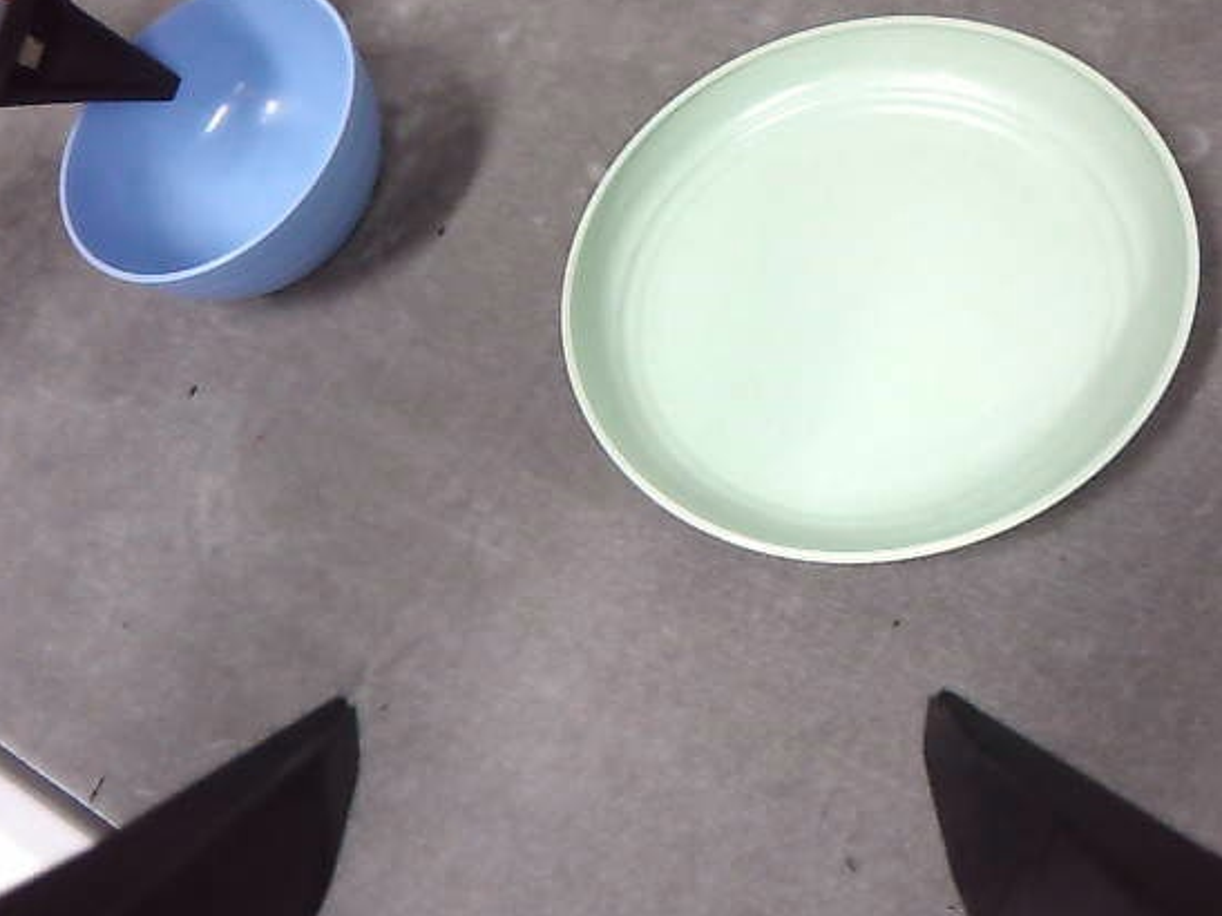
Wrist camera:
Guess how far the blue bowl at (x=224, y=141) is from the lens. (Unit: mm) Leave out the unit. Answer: 445
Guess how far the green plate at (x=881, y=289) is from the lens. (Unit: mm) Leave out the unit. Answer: 350
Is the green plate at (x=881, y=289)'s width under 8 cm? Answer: no
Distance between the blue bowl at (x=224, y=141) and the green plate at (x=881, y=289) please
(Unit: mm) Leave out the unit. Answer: 295
